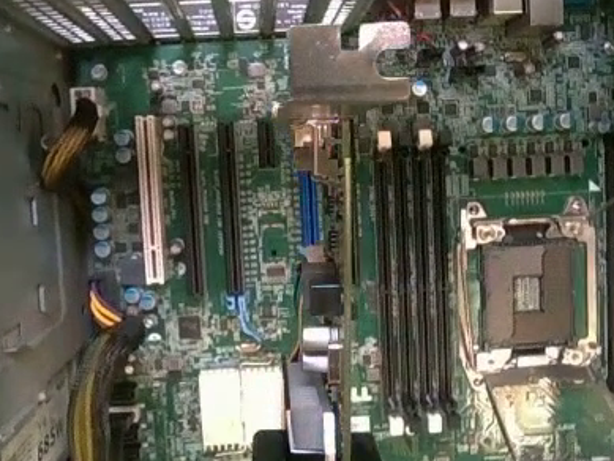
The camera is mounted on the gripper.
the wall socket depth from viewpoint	not in the image
depth of the spot at pixel column 112, row 428	308 millimeters
CPU socket in view	1
